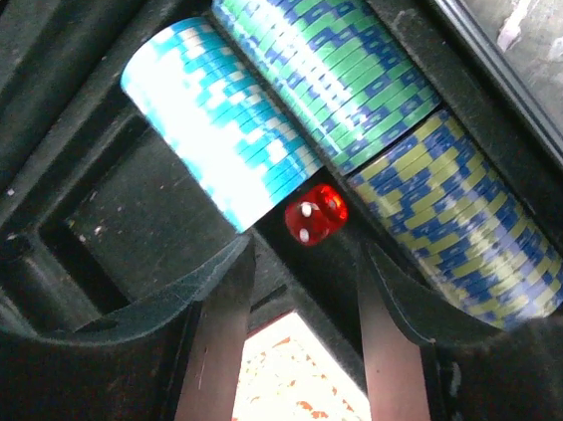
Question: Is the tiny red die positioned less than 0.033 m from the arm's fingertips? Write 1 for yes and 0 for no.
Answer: 1

